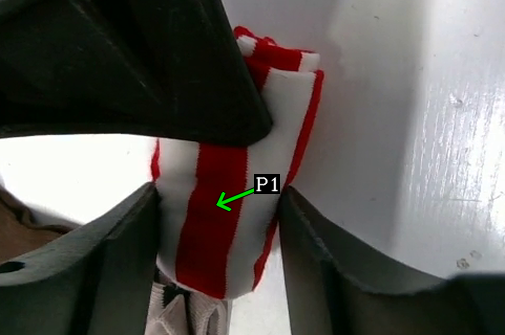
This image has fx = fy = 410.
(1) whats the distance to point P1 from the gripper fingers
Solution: ~19 millimeters
